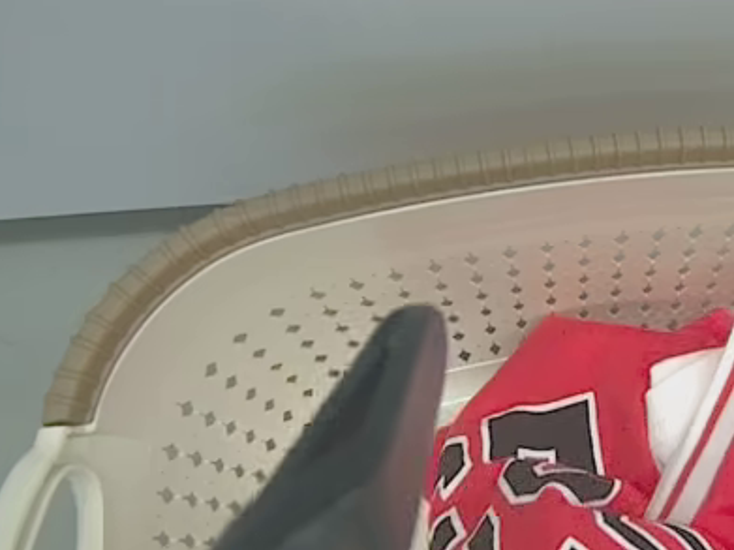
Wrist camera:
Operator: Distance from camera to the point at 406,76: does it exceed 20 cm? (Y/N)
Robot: Y
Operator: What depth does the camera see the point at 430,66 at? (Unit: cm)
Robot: 29.5 cm, roughly.
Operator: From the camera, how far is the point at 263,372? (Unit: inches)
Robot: 13.4 in or so.
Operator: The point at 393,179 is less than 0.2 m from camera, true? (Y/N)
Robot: N
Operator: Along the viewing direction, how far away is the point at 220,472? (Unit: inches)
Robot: That's 13.3 in.
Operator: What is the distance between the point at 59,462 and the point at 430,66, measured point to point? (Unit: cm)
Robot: It's about 15.2 cm.
